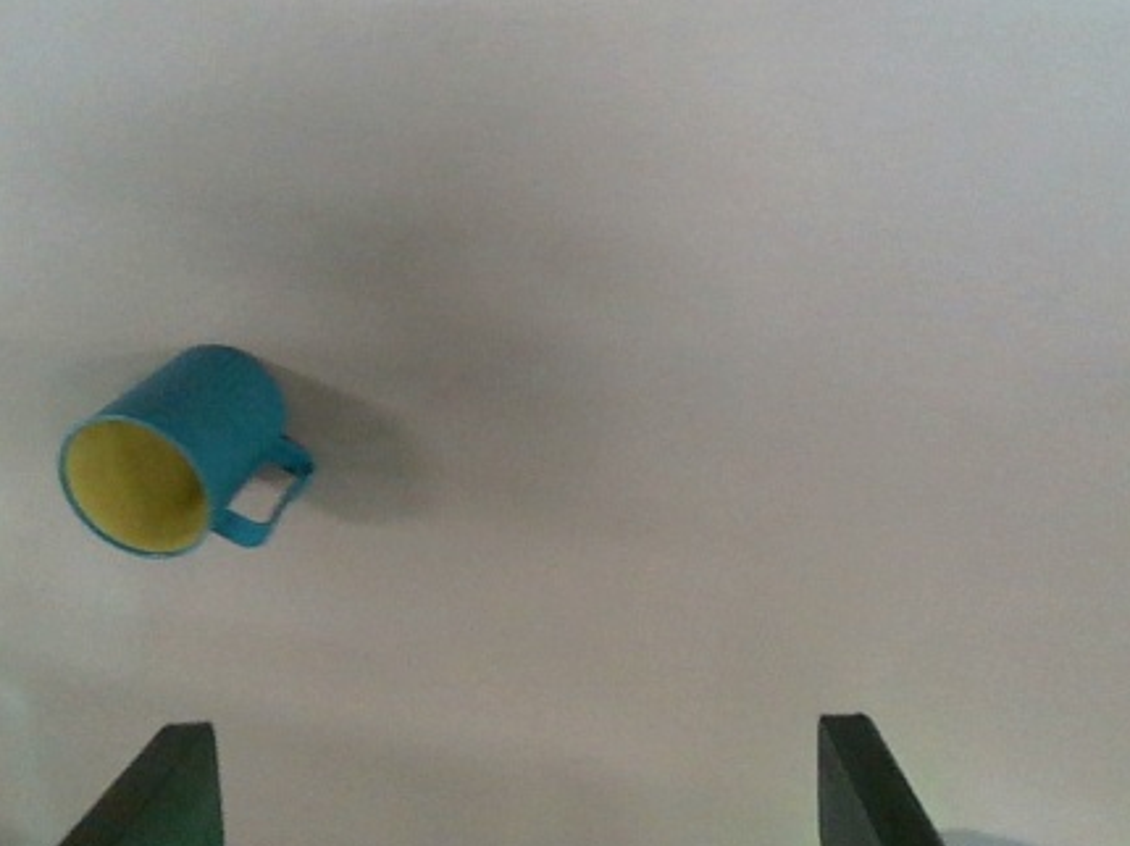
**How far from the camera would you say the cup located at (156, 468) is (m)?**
The cup located at (156, 468) is at a depth of 0.522 meters.

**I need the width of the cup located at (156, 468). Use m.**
To grasp the cup located at (156, 468), the gripper must open about 0.114 meters.

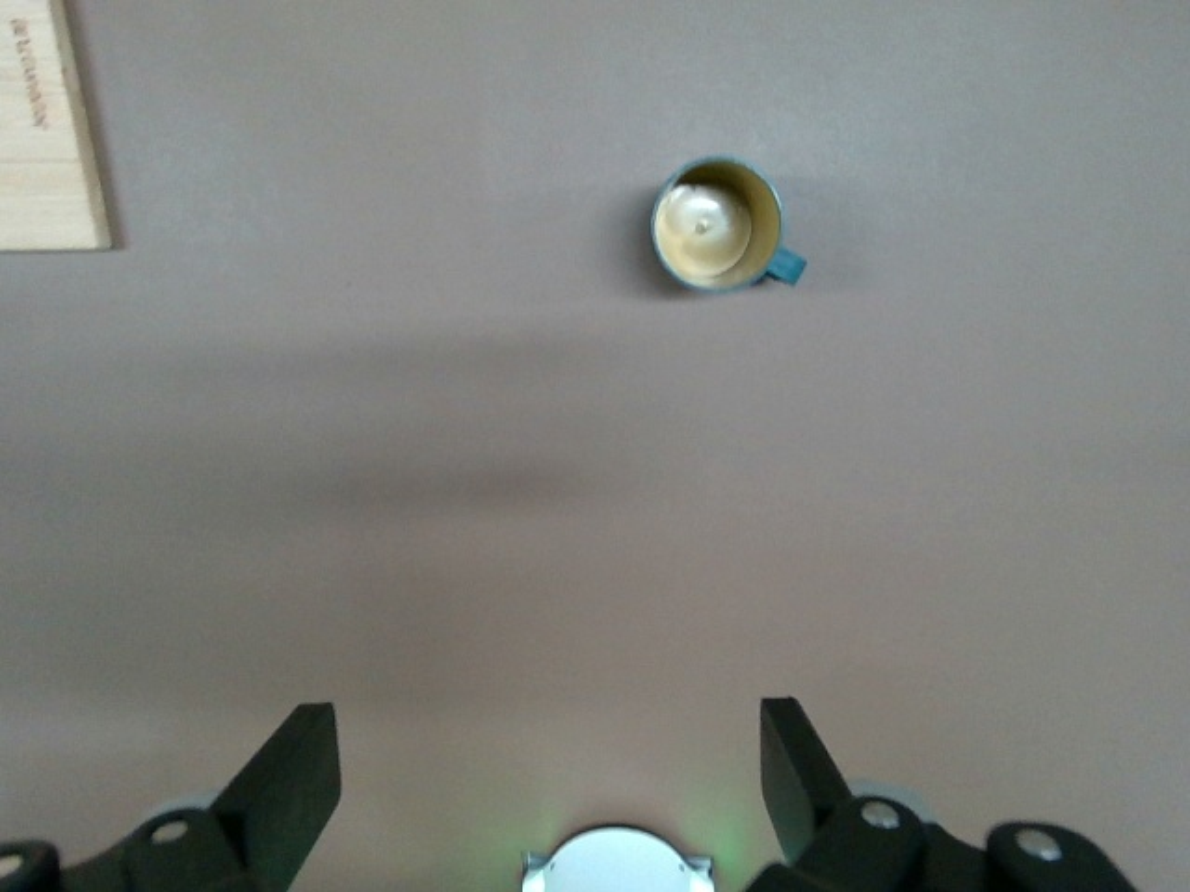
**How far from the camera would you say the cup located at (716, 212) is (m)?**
The cup located at (716, 212) is at a depth of 0.529 meters.

